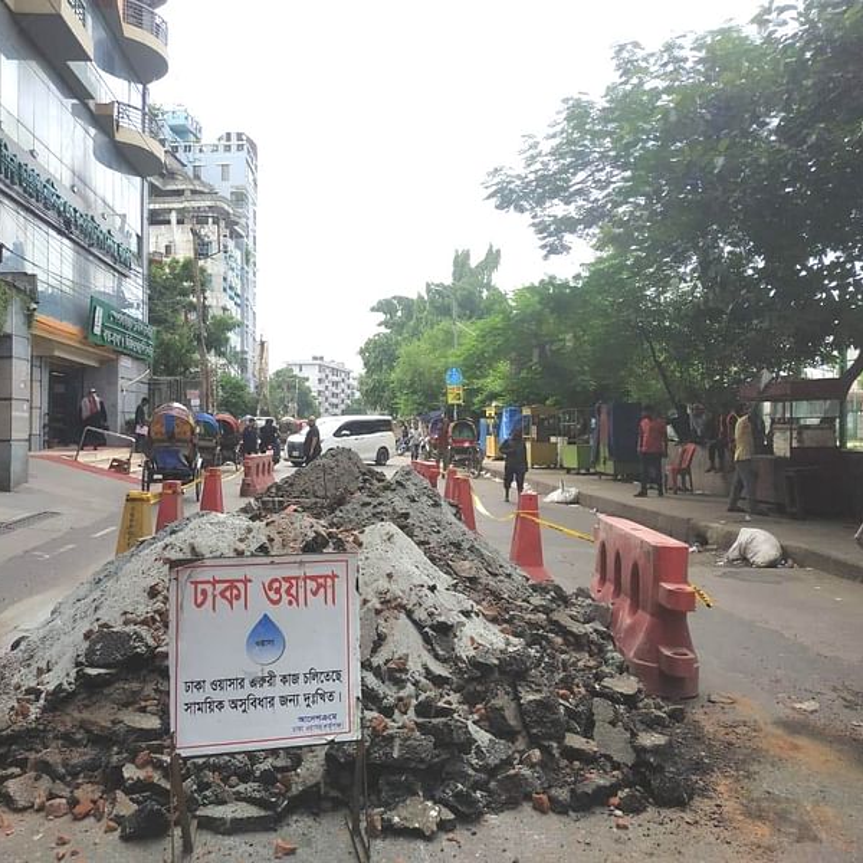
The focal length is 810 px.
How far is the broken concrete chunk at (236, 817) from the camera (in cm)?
308.0
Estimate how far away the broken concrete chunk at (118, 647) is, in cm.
386.3
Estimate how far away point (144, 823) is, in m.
3.021
